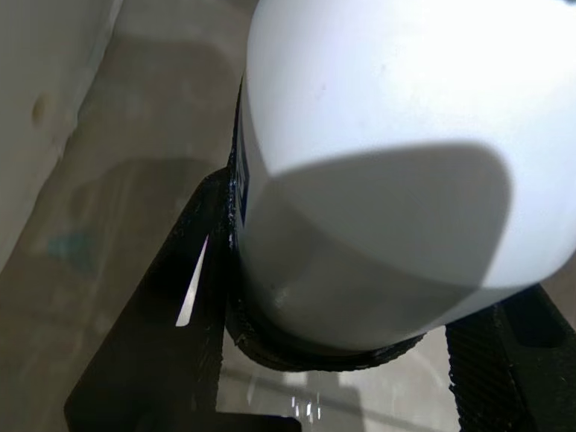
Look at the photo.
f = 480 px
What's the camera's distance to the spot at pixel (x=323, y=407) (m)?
0.199

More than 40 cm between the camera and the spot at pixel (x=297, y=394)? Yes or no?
no

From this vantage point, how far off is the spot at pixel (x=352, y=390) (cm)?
20.3

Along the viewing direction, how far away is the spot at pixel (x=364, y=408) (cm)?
20.2

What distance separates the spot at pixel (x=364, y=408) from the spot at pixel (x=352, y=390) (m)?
0.009

